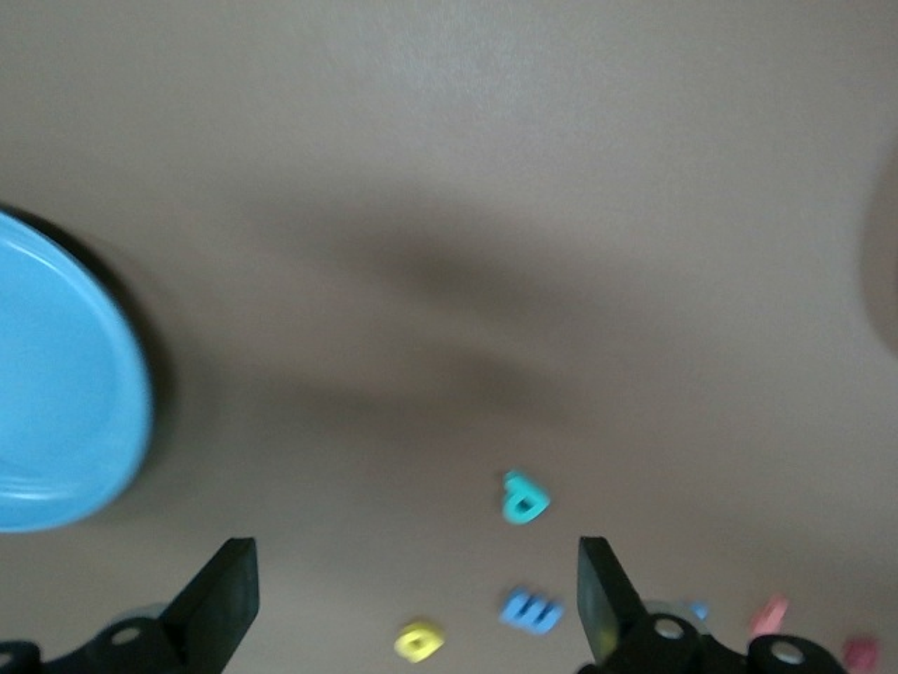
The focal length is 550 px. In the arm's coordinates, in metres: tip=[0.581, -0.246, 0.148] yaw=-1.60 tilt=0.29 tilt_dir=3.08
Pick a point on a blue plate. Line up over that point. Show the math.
Blue plate: at (76, 396)
Where the gripper would land: (437, 348)
Gap right in the picture ≈ -0.212 m
Gap up in the picture ≈ -0.024 m
Picture right, in the arm's axes = (cos(yaw), sin(yaw)) = (cos(-1.60), sin(-1.60)) = (-0.029, -1.000)
Picture up, in the arm's axes = (-sin(yaw), cos(yaw)) = (1.000, -0.029)
Move = gap right * picture right + gap up * picture up = -0.212 * (-0.029, -1.000) + (-0.024) * (1.000, -0.029) = (-0.018, 0.213) m
New position = tip + move = (0.581, -0.246) + (-0.018, 0.213) = (0.563, -0.033) m
Length of the move = sqrt((-0.018)^2 + 0.213^2) = 0.214 m
Lined up to begin with (within 0.02 m)? 0.214 >= 0.02, so no
